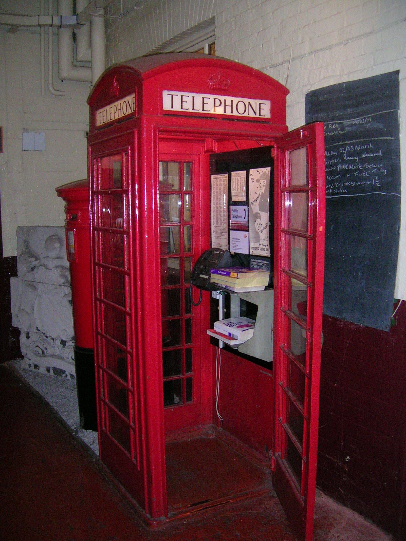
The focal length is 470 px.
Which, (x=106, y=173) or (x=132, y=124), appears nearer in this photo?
(x=132, y=124)

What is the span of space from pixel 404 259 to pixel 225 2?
8.59 feet

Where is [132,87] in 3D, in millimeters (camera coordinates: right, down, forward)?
(-411, -1068, 2750)

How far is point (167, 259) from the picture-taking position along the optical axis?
3.91 meters

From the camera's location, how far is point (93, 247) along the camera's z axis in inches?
134

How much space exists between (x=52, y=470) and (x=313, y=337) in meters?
2.43

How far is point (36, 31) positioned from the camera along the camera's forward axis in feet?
19.0

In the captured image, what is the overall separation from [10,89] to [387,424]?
551cm

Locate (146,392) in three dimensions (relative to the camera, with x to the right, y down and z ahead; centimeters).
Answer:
(-35, 75, 290)

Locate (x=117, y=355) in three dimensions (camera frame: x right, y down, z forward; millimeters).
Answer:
(-607, 603, 3357)

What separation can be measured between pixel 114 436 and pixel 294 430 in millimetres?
1363

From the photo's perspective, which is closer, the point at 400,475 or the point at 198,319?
the point at 400,475

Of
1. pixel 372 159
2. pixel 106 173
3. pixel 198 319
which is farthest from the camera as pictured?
pixel 198 319

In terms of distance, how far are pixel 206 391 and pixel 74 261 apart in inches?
63.5

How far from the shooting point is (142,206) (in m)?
2.70

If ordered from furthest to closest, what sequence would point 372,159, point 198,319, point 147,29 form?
point 147,29 > point 198,319 > point 372,159

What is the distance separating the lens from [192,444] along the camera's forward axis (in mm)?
4008

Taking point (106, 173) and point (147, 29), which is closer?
point (106, 173)

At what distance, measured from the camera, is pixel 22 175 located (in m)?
5.91

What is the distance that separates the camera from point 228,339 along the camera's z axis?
338cm

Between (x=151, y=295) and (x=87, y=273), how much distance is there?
150 cm

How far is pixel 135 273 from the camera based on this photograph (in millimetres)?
2838

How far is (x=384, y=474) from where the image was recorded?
110 inches
